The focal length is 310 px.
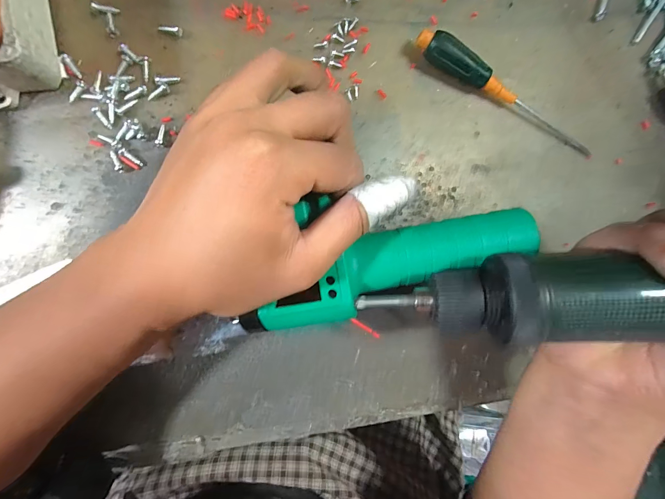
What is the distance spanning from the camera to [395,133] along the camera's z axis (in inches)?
8.27

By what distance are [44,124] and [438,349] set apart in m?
0.28

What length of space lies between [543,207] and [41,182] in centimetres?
32.8

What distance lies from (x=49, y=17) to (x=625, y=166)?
39.0cm

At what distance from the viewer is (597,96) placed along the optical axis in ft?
0.76

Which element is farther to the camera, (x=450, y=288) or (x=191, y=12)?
(x=191, y=12)

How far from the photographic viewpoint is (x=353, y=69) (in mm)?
206

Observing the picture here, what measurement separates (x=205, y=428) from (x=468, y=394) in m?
0.18

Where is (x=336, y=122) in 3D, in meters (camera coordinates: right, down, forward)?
(0.002, -0.056, 0.137)

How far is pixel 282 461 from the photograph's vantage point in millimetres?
271

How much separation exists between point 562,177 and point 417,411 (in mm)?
200

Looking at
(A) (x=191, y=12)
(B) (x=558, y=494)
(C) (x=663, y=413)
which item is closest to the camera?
(C) (x=663, y=413)

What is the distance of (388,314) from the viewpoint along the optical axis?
0.21 m

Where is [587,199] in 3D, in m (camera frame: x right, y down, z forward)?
(0.187, -0.037, 0.228)

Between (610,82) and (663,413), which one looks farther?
(610,82)

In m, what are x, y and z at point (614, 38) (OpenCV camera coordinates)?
(0.207, -0.155, 0.227)

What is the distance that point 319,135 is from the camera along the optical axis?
0.448 feet

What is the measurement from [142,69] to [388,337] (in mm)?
230

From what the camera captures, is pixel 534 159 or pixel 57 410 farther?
pixel 534 159

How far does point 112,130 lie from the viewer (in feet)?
0.61

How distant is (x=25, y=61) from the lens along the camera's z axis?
157 millimetres

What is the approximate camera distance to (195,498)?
26.8cm

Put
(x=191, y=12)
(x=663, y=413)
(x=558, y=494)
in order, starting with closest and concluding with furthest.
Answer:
(x=663, y=413) < (x=558, y=494) < (x=191, y=12)
